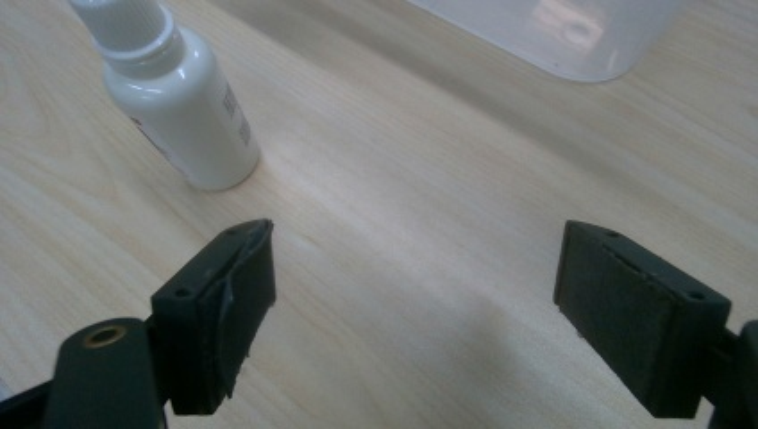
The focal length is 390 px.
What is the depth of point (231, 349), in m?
0.071
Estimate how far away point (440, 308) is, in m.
0.130
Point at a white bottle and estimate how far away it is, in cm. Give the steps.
Pixel: (177, 102)
Edge pixels: (122, 108), (216, 61)
Size in the image = √((216 − 122)² + (108 − 61)²) = 105 px
Real size ≈ 2.8 cm
Distance = focal length × real size / size in the image = 390 × 2.8 / 105 = 10.4 cm
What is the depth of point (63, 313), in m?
0.131
